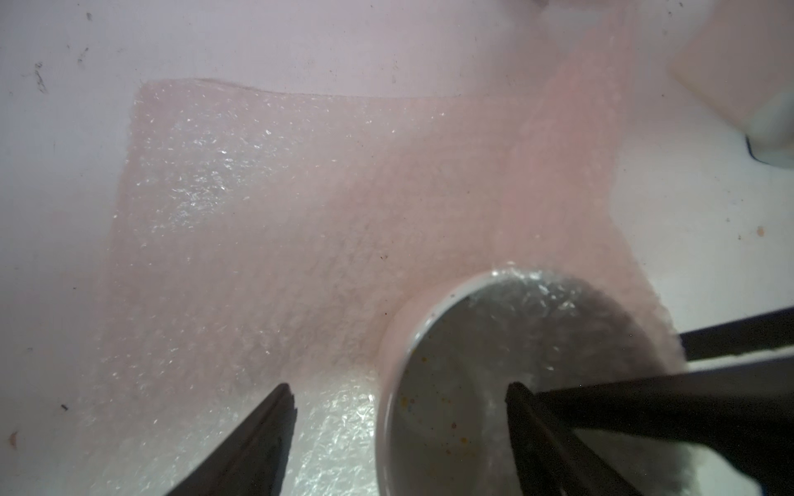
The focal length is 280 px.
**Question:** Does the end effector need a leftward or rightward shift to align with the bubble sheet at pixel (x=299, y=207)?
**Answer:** left

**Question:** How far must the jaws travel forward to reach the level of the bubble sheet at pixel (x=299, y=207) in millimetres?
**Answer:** 101

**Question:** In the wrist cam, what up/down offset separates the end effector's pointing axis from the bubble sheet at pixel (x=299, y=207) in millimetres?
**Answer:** 29 up

